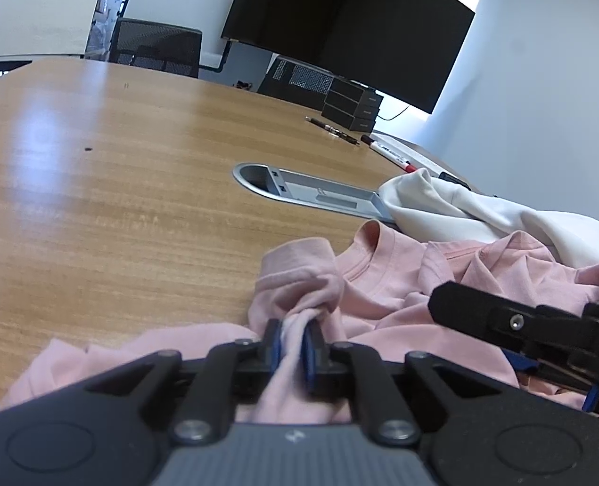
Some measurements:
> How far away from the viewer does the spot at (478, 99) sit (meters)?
Approx. 1.690 meters.
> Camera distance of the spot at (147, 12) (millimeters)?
Approx. 1134 millimeters.
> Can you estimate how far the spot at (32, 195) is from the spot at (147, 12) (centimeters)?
Approx. 139.3 centimeters.
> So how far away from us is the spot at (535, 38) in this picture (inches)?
Approx. 51.9 inches.
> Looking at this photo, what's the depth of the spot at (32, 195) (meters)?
Approx. 0.200 meters.
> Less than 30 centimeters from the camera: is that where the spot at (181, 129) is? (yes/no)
No.
